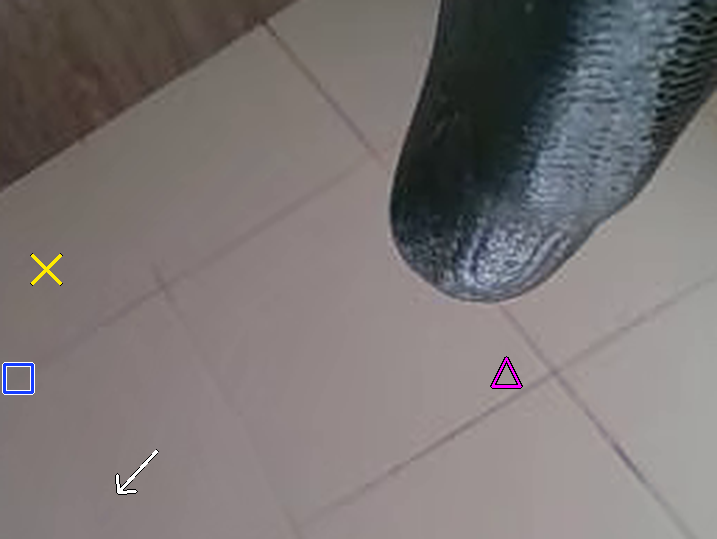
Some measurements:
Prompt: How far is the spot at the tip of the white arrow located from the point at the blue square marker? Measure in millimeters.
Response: 146

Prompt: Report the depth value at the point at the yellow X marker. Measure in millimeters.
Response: 917

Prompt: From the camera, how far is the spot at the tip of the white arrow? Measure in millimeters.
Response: 778

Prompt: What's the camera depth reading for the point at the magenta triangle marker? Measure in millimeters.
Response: 754

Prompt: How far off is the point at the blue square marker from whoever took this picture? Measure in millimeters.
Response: 858

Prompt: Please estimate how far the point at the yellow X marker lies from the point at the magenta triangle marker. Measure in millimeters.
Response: 394

